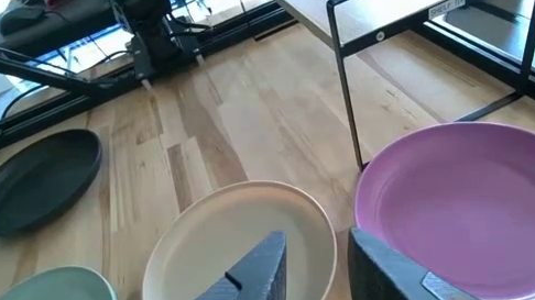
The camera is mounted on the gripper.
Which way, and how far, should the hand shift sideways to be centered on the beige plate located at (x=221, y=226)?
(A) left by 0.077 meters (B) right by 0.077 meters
A
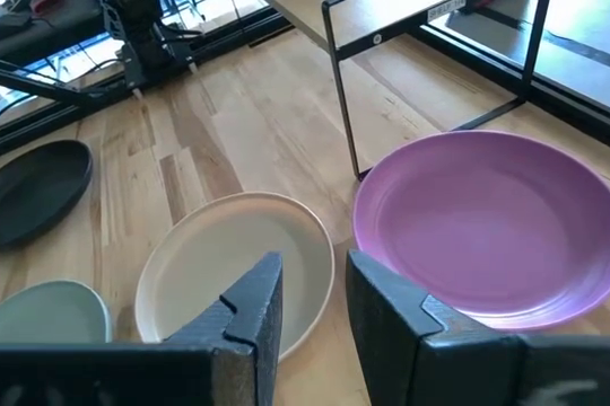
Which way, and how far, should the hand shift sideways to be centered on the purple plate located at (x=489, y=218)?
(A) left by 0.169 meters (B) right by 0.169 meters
B
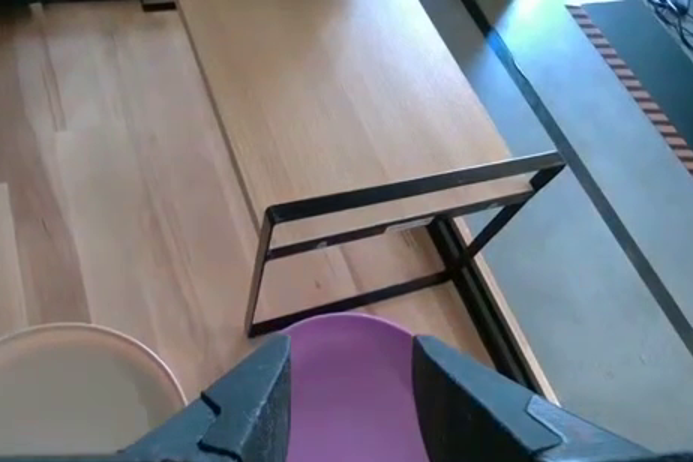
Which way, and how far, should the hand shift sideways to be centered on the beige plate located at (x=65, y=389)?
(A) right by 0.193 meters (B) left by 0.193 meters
B
